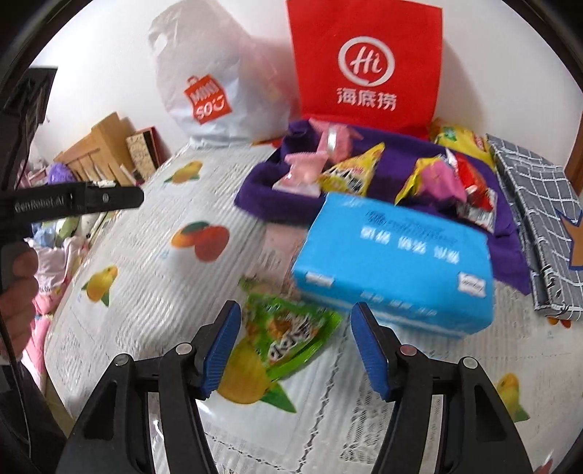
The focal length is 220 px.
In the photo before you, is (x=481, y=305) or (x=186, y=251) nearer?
(x=481, y=305)

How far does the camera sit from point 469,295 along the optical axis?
118 mm

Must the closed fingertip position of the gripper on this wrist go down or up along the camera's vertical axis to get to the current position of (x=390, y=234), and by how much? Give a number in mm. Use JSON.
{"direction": "up", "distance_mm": 46}

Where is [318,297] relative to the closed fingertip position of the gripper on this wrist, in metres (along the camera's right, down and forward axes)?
(0.016, 0.002, 0.041)

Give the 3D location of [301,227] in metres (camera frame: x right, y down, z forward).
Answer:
(0.006, -0.023, 0.246)

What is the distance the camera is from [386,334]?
85 mm

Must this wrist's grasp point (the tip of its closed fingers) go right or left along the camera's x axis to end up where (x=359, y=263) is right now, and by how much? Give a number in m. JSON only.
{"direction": "right", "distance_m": 0.041}

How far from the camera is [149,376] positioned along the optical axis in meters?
0.060

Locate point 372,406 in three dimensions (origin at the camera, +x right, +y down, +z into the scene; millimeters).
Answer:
(58, 119, 131)

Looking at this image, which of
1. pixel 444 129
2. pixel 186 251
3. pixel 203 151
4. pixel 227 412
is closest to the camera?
pixel 227 412

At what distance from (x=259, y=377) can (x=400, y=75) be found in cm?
40.5

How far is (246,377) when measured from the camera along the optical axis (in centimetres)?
15.5

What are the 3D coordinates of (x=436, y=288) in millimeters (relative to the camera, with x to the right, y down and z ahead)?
(93, 27, 126)

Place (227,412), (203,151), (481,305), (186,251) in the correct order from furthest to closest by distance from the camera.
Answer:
(203,151), (186,251), (227,412), (481,305)

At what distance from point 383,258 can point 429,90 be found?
0.287m

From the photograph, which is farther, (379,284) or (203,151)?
(203,151)

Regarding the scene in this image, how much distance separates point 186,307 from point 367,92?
1.245 feet

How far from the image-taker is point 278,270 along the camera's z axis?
0.196 m

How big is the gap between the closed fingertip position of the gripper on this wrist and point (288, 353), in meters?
0.045

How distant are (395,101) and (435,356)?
1.118ft

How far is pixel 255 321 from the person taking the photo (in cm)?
15.3

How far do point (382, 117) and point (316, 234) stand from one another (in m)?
0.270

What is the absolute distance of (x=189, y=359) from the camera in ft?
0.229

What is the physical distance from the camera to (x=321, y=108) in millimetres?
329

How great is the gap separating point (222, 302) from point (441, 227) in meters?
0.203

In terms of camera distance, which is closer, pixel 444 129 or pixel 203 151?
pixel 444 129

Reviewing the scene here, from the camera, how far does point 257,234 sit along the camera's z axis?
24.7cm
